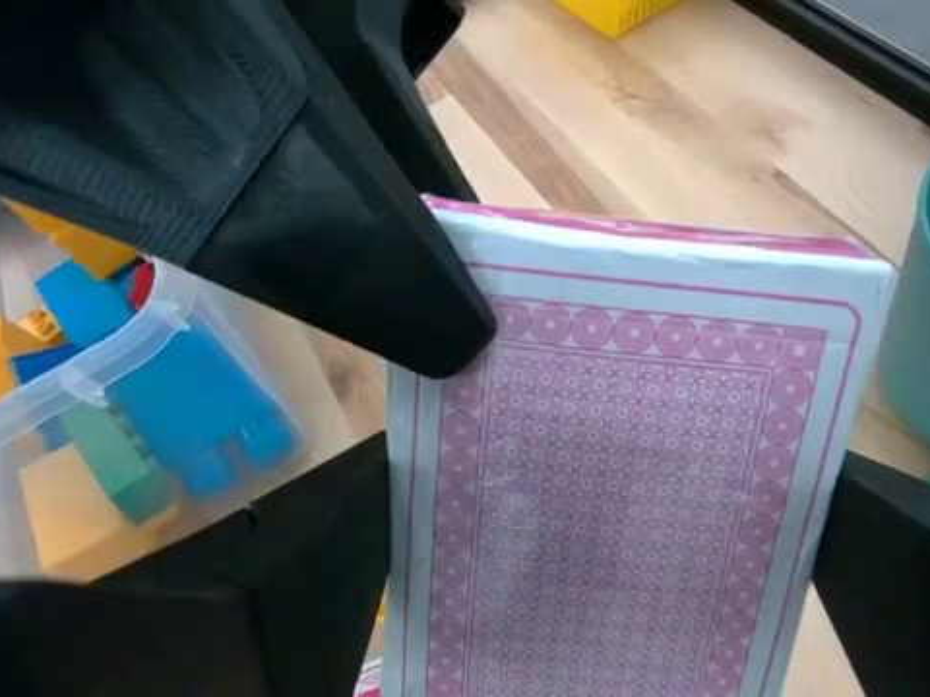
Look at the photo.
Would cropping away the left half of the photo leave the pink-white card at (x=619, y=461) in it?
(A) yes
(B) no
A
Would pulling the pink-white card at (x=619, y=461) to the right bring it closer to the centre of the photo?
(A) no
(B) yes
A
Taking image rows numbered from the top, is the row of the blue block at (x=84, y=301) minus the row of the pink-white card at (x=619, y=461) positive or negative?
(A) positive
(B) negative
B
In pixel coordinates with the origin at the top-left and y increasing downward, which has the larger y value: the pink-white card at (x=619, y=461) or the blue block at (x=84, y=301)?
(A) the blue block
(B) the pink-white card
B
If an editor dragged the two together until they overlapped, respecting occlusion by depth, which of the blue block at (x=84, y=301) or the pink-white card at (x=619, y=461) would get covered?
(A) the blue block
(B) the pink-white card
A
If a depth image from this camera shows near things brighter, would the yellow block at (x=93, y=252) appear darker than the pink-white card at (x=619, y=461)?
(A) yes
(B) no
A
